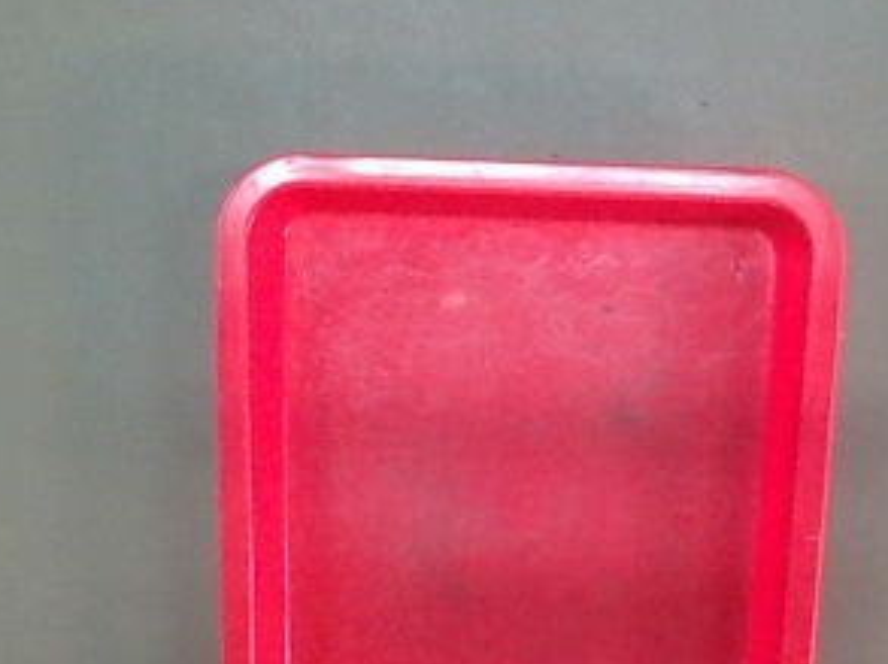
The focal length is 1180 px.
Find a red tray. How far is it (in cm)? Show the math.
Position in the image: (522, 392)
Edges: (222, 518), (819, 536)
Span in the image = √((819 − 222)² + (536 − 518)²) = 597 px
Actual span ≈ 26.2 cm
Distance from the camera = focal length × actual span / span in the image = 1180 × 26.2 / 597 = 51.8 cm
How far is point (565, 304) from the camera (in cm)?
52.2
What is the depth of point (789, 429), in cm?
51.6
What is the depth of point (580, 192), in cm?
49.6
